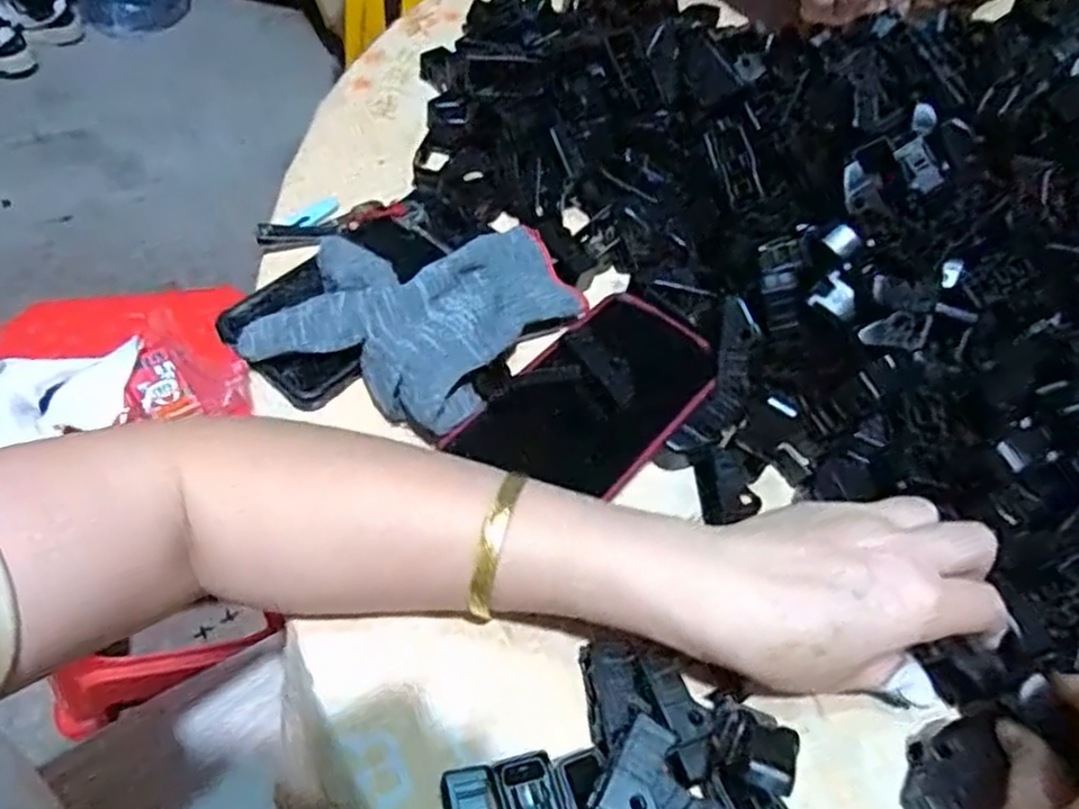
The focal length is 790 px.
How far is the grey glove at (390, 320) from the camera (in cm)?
40.6
